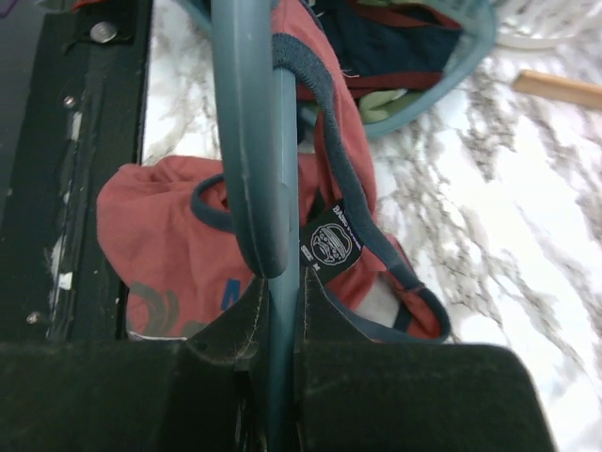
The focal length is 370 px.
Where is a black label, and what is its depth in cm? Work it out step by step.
Position in the image: (331, 249)
Endpoints: (303, 263), (351, 229)
Apparent span = √((351 - 303)² + (263 - 229)²) = 59 px
True span ≈ 3.5 cm
Depth = focal length · true span / apparent span = 370 · 3.5 / 59 = 21.9 cm
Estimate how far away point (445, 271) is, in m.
0.374
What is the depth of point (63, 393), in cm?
3.1
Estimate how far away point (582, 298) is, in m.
0.370
